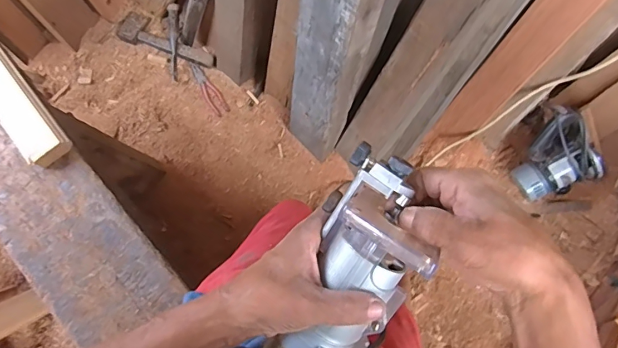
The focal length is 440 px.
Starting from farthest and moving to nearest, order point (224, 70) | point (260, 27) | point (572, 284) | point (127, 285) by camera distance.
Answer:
point (224, 70) → point (260, 27) → point (127, 285) → point (572, 284)

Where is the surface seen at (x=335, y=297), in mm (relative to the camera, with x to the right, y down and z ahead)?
(20, 94, 337)

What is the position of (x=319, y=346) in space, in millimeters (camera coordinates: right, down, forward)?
(9, 142, 365)

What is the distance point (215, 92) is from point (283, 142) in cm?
27.6

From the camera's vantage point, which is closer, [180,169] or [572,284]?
[572,284]

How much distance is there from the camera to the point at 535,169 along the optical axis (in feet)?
3.998

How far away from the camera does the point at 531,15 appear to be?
998 mm

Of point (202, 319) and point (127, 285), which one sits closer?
point (202, 319)

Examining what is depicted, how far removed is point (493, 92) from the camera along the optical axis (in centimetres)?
114.2

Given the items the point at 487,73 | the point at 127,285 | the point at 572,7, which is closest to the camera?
the point at 127,285

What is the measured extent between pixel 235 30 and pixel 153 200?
0.528 m

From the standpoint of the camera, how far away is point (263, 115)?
1378mm

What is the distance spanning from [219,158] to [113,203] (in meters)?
0.653

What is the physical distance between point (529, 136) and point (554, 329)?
113.9cm

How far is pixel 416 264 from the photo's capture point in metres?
0.321

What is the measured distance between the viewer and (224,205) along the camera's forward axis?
4.301 ft

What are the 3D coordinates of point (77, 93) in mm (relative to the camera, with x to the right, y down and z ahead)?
(-717, -249, 1360)

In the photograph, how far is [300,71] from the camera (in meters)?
1.102

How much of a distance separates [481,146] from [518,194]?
172 millimetres

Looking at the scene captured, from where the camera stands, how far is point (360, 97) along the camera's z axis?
116.4 centimetres

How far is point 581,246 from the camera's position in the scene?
1260 mm

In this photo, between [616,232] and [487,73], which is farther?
[616,232]

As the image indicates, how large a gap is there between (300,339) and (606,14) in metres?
0.960
